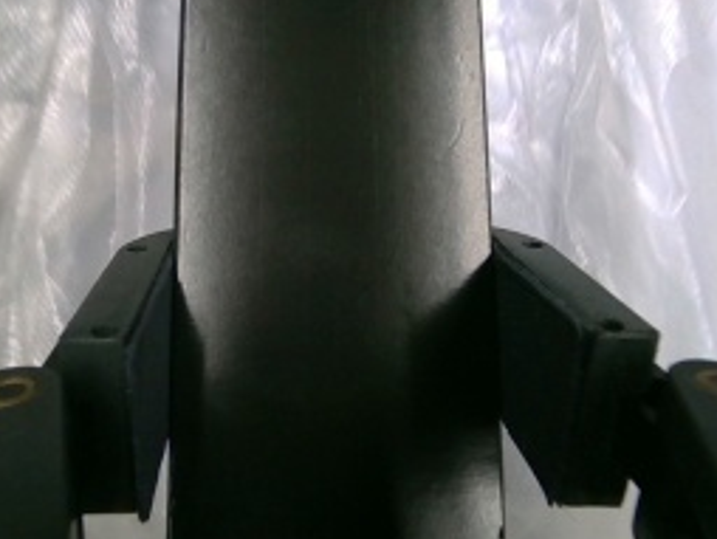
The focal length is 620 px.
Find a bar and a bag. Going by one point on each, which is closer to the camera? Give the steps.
Bar: at (331, 105), depth ≈ 9.0 cm
Bag: at (670, 105), depth ≈ 17.4 cm
Depths: 9.0 < 17.4
Answer: bar
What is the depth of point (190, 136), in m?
0.090
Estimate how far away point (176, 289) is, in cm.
8.7
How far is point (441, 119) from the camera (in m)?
0.090
